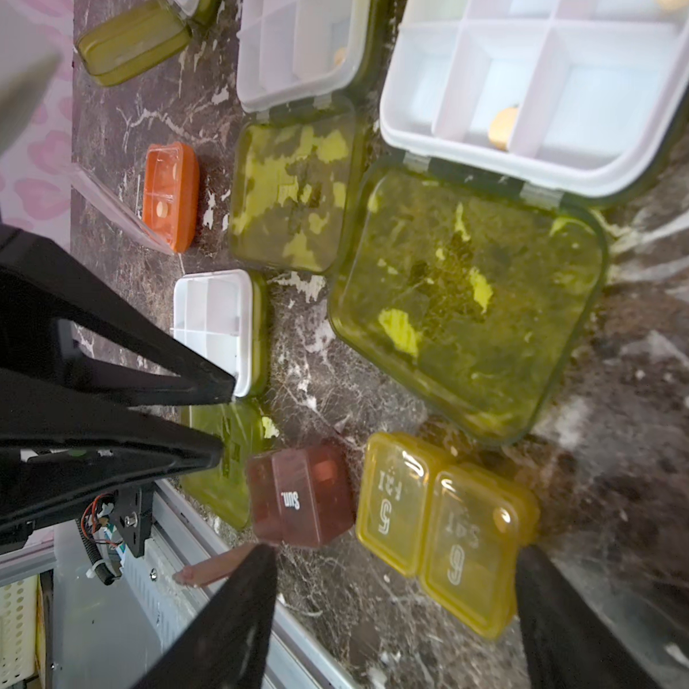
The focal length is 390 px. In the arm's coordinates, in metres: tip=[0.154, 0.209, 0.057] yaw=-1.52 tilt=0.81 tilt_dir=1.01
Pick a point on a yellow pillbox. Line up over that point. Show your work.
Yellow pillbox: at (443, 528)
Spot straight below the gripper: (454, 523)
Error right in the picture ≈ -0.003 m
Error up in the picture ≈ -0.003 m
Picture right, in the arm's axes = (cos(yaw), sin(yaw)) = (cos(-1.52), sin(-1.52)) = (0.051, -0.999)
Picture up, in the arm's axes = (-sin(yaw), cos(yaw)) = (0.999, 0.051)
Move = error right × picture right + error up × picture up = -0.003 × (0.051, -0.999) + (-0.003) × (0.999, 0.051) = (-0.003, 0.003) m
New position = tip + move = (0.154, 0.209) + (-0.003, 0.003) = (0.151, 0.212) m
Length of the move = √((-0.003)² + 0.003²) = 0.004 m
Lined up before moving (within 0.02 m)? 0.004 < 0.02, so yes
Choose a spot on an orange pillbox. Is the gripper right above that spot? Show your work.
Orange pillbox: at (169, 195)
Spot straight below the gripper: (454, 523)
Error right in the picture ≈ -0.235 m
Error up in the picture ≈ 0.141 m
Picture right, in the arm's axes = (cos(yaw), sin(yaw)) = (cos(-1.52), sin(-1.52)) = (0.051, -0.999)
Picture up, in the arm's axes = (-sin(yaw), cos(yaw)) = (0.999, 0.051)
Move = error right × picture right + error up × picture up = -0.235 × (0.051, -0.999) + 0.141 × (0.999, 0.051) = (0.129, 0.242) m
New position = tip + move = (0.154, 0.209) + (0.129, 0.242) = (0.283, 0.451) m
Length of the move = √(0.129² + 0.242²) = 0.274 m
Lined up (within 0.02 m)? 0.274 ≥ 0.02, so no
